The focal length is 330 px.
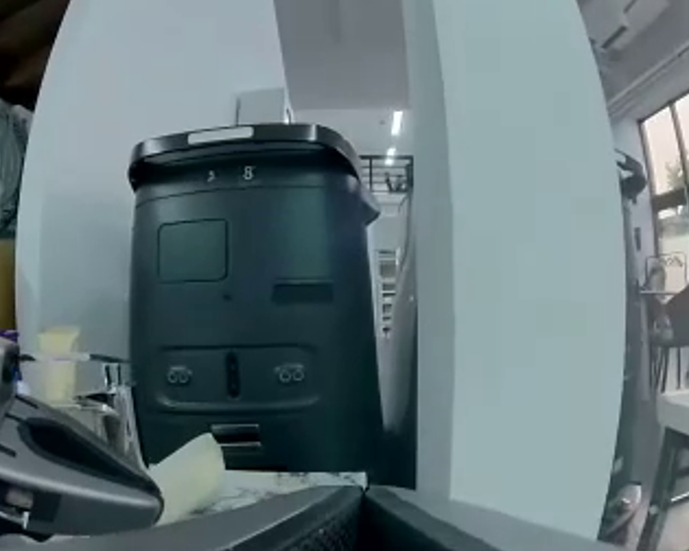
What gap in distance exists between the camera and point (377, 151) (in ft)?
18.948

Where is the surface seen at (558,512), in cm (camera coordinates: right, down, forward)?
(25.3, 27.2, 28.1)

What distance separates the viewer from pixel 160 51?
1.020 meters

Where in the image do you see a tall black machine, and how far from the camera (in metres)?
(254,291), 0.636 metres

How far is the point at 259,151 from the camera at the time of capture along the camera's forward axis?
0.648m

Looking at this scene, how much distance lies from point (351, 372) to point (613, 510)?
2.634 ft

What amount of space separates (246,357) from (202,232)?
26.5cm

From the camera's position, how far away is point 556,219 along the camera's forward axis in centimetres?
31.0

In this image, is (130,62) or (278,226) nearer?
(278,226)

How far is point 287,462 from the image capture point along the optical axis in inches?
23.48

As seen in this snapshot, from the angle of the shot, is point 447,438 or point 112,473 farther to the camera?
point 447,438

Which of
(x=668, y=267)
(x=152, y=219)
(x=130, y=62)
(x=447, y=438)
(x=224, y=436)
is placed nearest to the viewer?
(x=447, y=438)

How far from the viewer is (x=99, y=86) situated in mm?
739

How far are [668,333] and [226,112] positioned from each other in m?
2.947

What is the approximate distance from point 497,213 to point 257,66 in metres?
2.554

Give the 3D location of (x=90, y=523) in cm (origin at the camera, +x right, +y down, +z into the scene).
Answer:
(-13.1, 11.8, 11.5)

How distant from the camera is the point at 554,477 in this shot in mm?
286

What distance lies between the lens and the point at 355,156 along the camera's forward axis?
2.355ft
